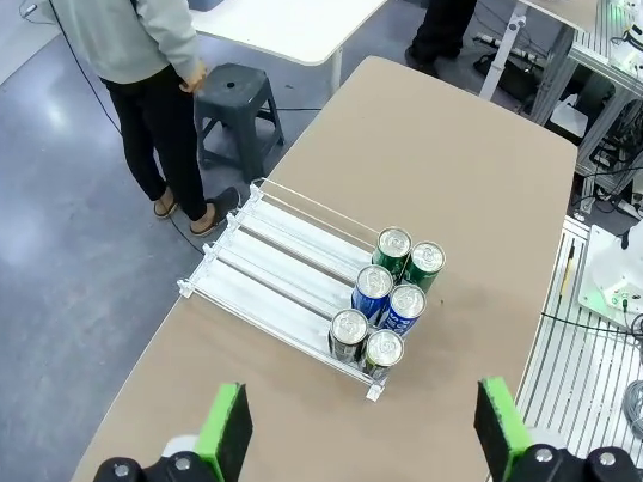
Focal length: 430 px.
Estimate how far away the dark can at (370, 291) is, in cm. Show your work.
Real size: about 4.8 cm
Endpoints: (355, 285), (388, 298)
Size in pixels = sqrt((388 - 355)^2 + (298 - 285)^2) = 35 px
Depth = focal length * real size / size in pixels = 430 * 4.8 / 35 = 59.0 cm
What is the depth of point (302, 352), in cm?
68.3
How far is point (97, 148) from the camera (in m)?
1.897
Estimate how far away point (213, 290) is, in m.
0.707
